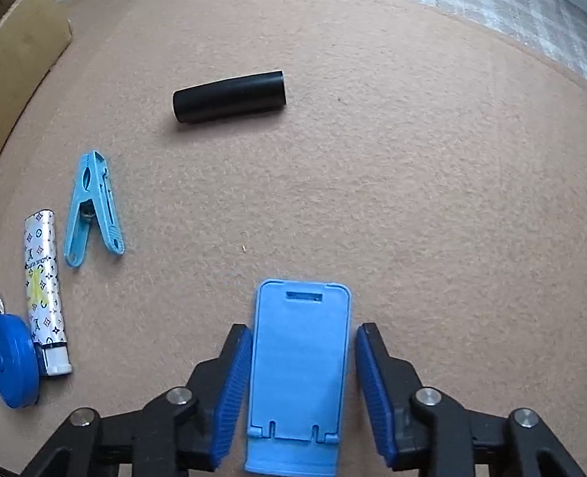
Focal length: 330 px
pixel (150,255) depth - 13.6 cm
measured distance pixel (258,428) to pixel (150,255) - 8.4 cm
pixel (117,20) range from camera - 17.9 cm
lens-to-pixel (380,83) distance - 15.0 cm
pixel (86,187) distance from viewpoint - 13.7 cm
